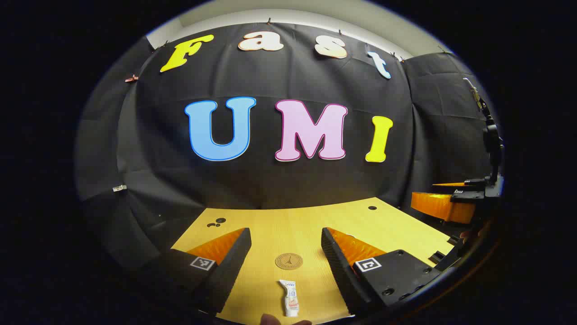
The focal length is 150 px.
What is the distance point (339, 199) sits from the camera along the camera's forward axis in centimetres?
81.2

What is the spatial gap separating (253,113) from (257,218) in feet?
1.857

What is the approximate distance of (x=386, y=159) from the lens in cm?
76.5

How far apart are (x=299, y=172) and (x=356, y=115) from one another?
45.6 centimetres

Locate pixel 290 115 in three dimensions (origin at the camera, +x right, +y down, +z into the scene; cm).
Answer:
(1.1, -26.2, 61.5)

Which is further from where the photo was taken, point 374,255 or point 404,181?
point 404,181

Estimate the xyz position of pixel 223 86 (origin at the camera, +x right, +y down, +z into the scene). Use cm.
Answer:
(-30.1, -41.9, 52.2)

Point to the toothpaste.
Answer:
(290, 298)

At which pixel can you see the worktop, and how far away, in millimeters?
[271, 225], 609 millimeters

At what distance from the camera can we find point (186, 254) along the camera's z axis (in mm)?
65

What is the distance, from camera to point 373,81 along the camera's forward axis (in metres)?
0.603

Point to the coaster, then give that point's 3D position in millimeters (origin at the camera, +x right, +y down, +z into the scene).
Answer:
[288,260], at (1, 355, 386)

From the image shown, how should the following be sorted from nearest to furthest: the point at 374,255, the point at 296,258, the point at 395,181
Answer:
the point at 374,255, the point at 296,258, the point at 395,181

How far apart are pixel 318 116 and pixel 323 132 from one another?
90 millimetres

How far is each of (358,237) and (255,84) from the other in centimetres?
87.6

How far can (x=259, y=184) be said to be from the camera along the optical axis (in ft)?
2.325

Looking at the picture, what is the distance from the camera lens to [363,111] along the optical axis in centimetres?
65.6

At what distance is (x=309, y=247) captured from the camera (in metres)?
0.454

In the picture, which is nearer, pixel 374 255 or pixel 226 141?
pixel 374 255

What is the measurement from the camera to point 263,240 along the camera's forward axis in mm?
495
